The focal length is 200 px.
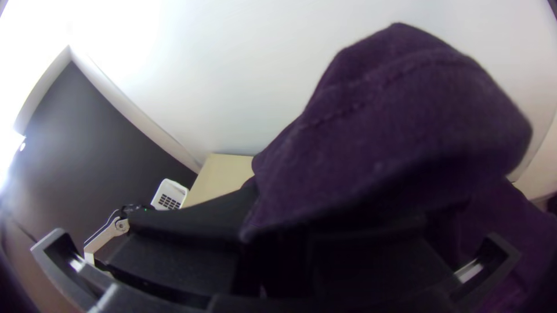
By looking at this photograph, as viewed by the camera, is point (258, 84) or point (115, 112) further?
point (115, 112)

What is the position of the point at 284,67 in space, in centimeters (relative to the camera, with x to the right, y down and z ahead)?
(1.1, -15.0, 44.1)

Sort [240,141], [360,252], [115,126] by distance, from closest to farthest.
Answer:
[360,252]
[240,141]
[115,126]

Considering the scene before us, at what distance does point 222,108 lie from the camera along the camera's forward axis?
2.212 ft

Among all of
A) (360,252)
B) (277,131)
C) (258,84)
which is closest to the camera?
(360,252)

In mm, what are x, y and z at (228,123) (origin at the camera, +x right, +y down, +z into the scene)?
(-193, -37, 742)

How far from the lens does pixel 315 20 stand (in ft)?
1.05

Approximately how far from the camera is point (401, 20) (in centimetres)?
25.1

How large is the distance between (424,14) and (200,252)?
0.39 metres

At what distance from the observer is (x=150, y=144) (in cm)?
155.2

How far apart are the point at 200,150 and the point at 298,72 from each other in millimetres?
892

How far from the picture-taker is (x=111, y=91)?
3.405 feet

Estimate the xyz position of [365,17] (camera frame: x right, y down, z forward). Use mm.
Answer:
(149, -199, 276)

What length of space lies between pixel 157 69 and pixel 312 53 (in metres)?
0.58

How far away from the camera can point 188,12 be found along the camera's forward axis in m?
0.39

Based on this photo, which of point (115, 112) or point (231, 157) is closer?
point (231, 157)

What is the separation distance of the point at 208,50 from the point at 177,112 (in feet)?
1.56

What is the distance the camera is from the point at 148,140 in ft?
5.05

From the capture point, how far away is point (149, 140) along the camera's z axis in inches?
60.84

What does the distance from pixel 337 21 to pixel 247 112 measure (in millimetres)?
412

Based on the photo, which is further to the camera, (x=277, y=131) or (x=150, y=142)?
(x=150, y=142)

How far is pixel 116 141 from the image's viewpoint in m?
1.29

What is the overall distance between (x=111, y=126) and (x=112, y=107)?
0.550ft
